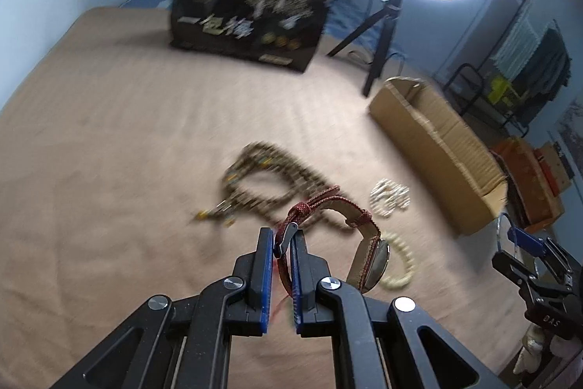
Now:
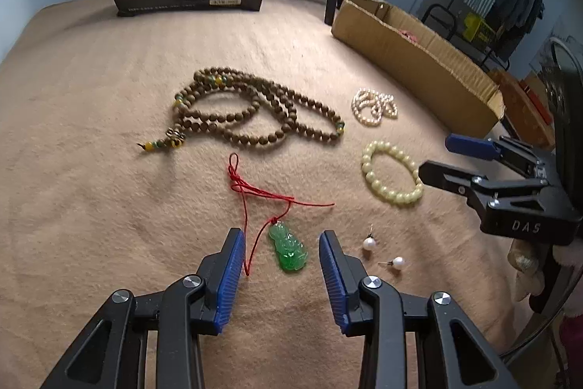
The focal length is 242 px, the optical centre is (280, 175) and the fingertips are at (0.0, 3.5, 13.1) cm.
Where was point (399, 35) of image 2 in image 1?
[425, 130]
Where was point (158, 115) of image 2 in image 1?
[209, 183]
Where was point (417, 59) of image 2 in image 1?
[435, 153]
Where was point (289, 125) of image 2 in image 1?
[317, 215]
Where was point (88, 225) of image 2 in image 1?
[143, 271]
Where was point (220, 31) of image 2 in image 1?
[269, 96]
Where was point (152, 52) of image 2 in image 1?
[205, 107]
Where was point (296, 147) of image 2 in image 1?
[320, 234]
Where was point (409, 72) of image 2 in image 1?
[427, 165]
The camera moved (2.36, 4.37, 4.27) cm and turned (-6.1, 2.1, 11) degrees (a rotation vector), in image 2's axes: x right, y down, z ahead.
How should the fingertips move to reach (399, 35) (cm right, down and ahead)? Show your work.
Match in image 1: (425, 130)
Lens distortion: too large to triangulate
Depth by eye ≈ 22.1 cm
Right of the camera ≈ 13.8 cm
Down from the camera ≈ -16.2 cm
Offset = (right, down, depth) − fingertips = (13.8, -16.2, 22.1) − (0.0, 3.5, 13.1) = (13.8, -19.7, 9.0) cm
Would the fingertips close on that exact spot? no
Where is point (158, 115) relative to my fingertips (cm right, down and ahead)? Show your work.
Match in image 1: (209, 183)
Lens distortion: too large to triangulate
Depth by eye ≈ 16.4 cm
Right of the camera ≈ -9.3 cm
Down from the camera ≈ -4.5 cm
Offset = (right, down, depth) − fingertips = (-9.3, -4.5, 16.4) − (0.0, 3.5, 13.1) = (-9.3, -8.0, 3.3) cm
Would the fingertips close on that exact spot? no
